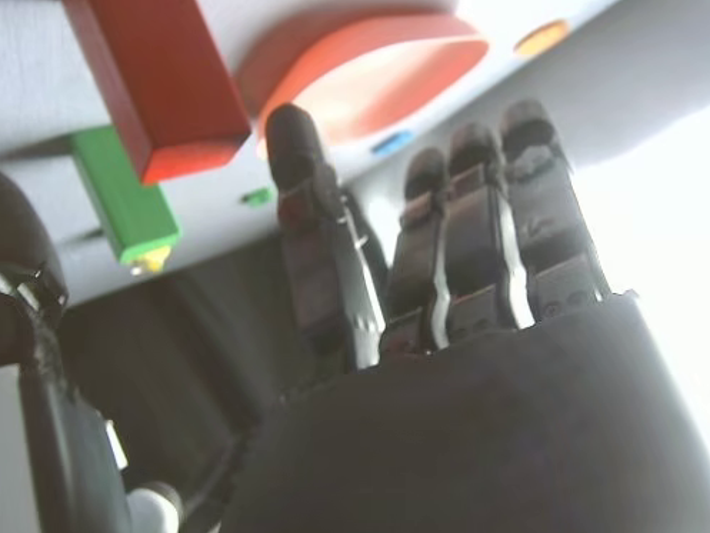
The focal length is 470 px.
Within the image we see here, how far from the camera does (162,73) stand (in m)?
0.125

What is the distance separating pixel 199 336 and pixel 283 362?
0.468ft

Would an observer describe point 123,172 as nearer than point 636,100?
Yes

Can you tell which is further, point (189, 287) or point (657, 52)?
point (189, 287)

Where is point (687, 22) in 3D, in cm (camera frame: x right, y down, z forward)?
(25.1, -18.5, 34.0)

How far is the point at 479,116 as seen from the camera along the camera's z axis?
1.602 feet

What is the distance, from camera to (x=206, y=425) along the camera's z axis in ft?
2.408

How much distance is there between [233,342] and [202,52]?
27.11 inches

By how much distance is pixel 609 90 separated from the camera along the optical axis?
401mm

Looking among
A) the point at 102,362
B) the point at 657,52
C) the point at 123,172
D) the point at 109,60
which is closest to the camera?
the point at 109,60

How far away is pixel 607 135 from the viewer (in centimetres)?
42.4

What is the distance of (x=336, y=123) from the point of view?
0.329 meters

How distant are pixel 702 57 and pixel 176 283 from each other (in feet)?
2.318

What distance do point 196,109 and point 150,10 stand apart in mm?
28

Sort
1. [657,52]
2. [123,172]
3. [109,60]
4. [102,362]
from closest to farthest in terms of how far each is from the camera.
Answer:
[109,60] → [123,172] → [657,52] → [102,362]

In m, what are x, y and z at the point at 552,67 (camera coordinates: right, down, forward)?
(0.178, -0.179, 0.419)

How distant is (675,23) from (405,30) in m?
0.269

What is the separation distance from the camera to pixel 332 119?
0.325 m

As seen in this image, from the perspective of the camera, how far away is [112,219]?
219 millimetres

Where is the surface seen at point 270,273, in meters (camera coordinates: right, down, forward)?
(-0.145, 0.013, 0.829)

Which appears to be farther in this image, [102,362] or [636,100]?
[102,362]

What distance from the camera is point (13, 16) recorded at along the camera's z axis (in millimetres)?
140

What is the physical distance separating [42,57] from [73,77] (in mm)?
18
